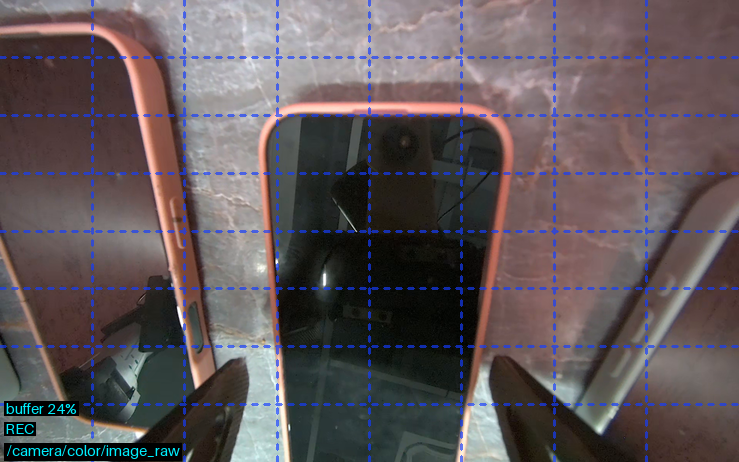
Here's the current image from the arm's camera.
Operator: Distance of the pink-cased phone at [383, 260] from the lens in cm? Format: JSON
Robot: {"value_cm": 9.0}
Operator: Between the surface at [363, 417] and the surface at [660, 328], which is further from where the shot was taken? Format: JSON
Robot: {"value": "surface at [363, 417]"}
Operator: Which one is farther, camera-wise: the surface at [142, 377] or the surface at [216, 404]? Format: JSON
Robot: {"value": "surface at [142, 377]"}
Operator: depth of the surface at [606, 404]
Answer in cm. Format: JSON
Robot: {"value_cm": 9.1}
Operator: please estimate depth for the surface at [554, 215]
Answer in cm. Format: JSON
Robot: {"value_cm": 8.7}
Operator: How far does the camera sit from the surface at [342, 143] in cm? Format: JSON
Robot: {"value_cm": 8.1}
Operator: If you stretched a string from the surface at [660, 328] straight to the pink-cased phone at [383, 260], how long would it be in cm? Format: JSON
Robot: {"value_cm": 8.8}
